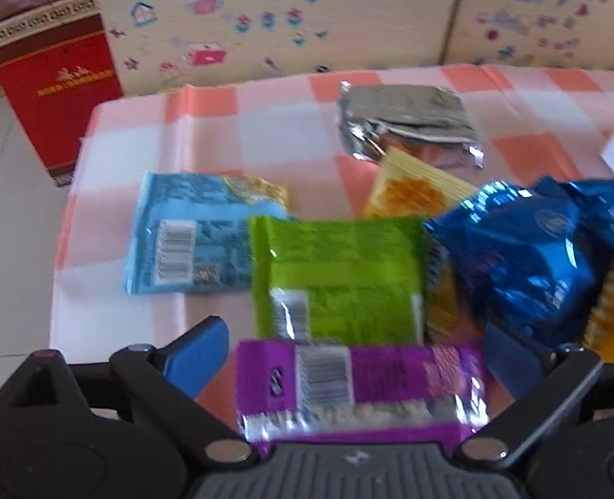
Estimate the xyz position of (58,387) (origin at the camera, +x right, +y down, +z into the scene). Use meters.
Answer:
(-0.052, 0.029, 0.076)

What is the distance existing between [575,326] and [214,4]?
0.962 feet

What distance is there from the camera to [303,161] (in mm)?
259

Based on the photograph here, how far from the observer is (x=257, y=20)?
0.918 feet

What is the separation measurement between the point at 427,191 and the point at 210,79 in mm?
197

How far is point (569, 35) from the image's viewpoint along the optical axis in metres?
0.317

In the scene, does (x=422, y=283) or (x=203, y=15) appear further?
(x=203, y=15)

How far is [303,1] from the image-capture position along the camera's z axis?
0.271 m

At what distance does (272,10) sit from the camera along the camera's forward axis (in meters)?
0.274

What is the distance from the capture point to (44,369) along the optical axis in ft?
0.275

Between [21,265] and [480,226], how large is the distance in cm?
61.3

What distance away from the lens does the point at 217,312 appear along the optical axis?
201 millimetres

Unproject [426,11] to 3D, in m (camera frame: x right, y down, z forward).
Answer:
(0.089, -0.182, 0.290)

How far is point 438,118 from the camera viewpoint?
24.1cm

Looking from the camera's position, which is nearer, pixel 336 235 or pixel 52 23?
pixel 336 235

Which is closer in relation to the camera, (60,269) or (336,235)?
(336,235)

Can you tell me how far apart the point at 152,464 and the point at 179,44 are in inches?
11.76

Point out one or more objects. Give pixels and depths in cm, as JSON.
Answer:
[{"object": "purple packet", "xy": [362, 389], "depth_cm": 14.9}, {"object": "green packet", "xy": [339, 278], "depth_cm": 18.8}, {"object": "light blue packet", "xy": [187, 237], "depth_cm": 20.4}, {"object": "silver foil pack", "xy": [403, 120], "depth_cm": 23.7}]
